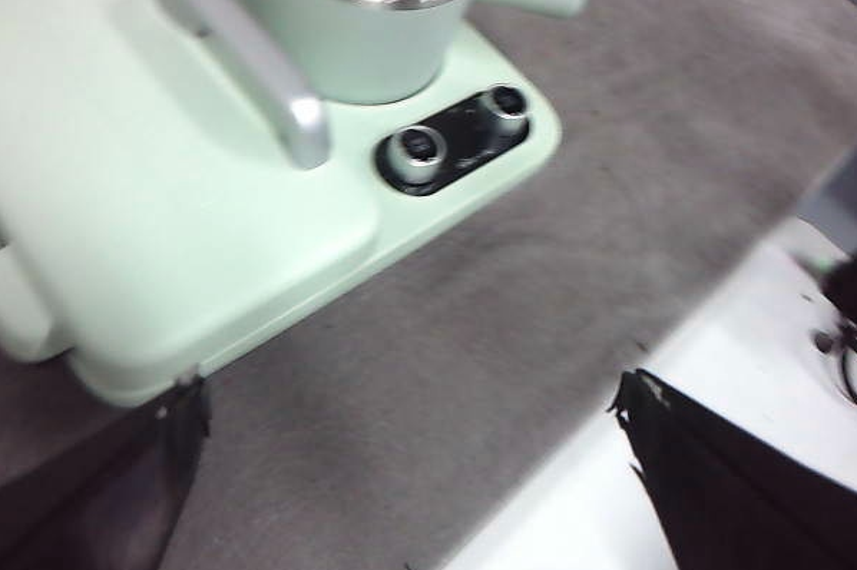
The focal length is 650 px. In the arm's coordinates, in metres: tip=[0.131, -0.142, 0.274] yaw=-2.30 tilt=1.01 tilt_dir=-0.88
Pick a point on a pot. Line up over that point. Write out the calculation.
Pot: at (364, 15)
Going straight down, the gripper lands: below the image
Gap right in the image ≈ -0.005 m
Gap up in the image ≈ 0.265 m
Image right, in the arm's axes = (cos(yaw), sin(yaw)) = (cos(-2.30), sin(-2.30)) = (-0.666, -0.746)
Image up, in the arm's axes = (-sin(yaw), cos(yaw)) = (0.746, -0.666)
Move = gap right * image right + gap up * image up = -0.005 * (-0.666, -0.746) + 0.265 * (0.746, -0.666) = (0.201, -0.173) m
Target = tip + move = (0.131, -0.142) + (0.201, -0.173) = (0.332, -0.315) m
Length of the move = sqrt(0.201^2 + (-0.173)^2) = 0.265 m
Already lined up (within 0.02 m)? 0.265 >= 0.02, so no
